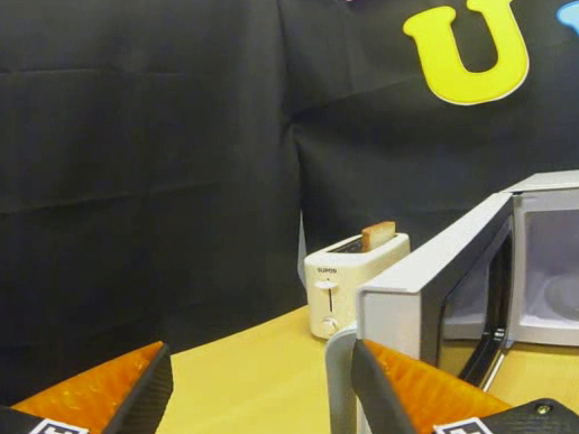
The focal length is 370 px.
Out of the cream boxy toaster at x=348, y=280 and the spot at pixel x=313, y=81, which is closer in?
cream boxy toaster at x=348, y=280

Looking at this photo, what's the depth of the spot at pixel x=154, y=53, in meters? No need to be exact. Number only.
0.85

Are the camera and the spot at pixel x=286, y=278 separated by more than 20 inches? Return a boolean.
true

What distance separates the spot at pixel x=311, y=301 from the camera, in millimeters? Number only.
579

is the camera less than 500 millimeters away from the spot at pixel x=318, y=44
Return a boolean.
false

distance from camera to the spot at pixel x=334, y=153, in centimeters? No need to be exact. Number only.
104

